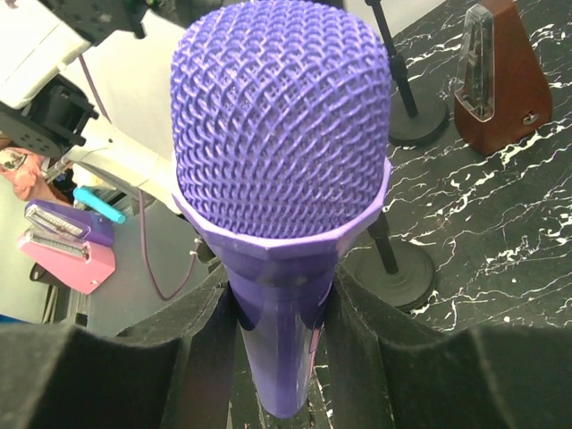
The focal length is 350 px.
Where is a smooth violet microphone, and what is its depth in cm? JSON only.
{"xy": [281, 84], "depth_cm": 5.8}
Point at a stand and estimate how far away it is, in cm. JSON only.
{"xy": [417, 122], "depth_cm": 59.3}
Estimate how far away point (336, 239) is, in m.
0.073
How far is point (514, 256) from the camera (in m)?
0.439
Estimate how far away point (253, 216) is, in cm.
7.0
